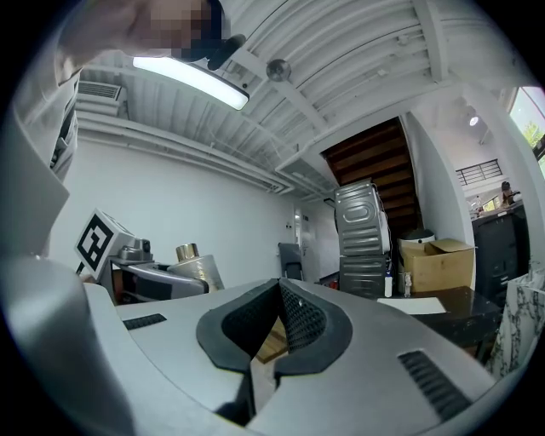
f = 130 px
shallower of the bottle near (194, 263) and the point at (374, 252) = the bottle near (194, 263)
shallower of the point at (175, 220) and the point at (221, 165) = the point at (175, 220)
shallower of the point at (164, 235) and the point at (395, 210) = the point at (164, 235)
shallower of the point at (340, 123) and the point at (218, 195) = the point at (340, 123)
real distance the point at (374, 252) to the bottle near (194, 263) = 146 cm
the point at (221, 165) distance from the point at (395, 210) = 333 cm
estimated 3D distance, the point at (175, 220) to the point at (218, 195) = 75 cm
